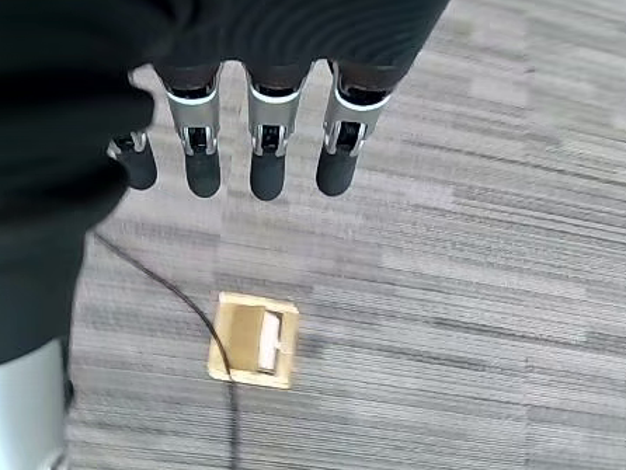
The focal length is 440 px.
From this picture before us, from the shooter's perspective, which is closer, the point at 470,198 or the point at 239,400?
the point at 239,400

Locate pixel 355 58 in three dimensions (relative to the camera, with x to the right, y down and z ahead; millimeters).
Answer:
(8, -33, 91)

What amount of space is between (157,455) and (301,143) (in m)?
0.48

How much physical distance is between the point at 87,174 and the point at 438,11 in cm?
8.3

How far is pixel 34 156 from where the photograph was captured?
8.7 cm

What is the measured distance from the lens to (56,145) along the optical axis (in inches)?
3.52

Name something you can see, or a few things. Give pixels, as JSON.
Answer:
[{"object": "brass floor socket", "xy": [254, 338]}]

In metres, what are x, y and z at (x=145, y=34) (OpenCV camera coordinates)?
(-0.025, -0.030, 0.067)

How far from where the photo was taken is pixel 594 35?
935mm

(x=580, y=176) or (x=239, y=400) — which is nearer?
(x=239, y=400)

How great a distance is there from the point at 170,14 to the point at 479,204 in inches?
29.08

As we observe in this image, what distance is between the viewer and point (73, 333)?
1.717 ft

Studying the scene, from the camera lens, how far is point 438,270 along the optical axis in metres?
0.70

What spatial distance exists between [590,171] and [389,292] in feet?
1.39

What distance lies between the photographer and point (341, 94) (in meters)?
0.14

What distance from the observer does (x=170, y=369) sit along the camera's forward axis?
541 millimetres

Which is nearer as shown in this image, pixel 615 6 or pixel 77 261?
pixel 77 261

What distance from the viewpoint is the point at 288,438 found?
1.890 ft
